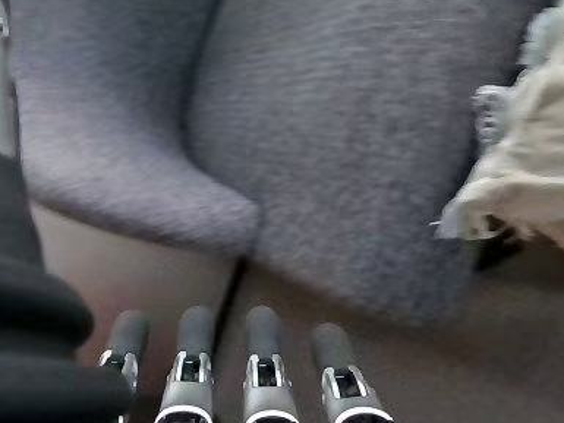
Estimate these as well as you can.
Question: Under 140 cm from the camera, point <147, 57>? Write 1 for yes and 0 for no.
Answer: 1

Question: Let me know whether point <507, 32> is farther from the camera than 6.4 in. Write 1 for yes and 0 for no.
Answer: 1

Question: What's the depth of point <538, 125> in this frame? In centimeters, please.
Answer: 37.2

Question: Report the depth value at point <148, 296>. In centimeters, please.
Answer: 108.0

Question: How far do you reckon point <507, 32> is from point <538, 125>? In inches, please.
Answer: 3.2

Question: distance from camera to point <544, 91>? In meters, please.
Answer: 0.368

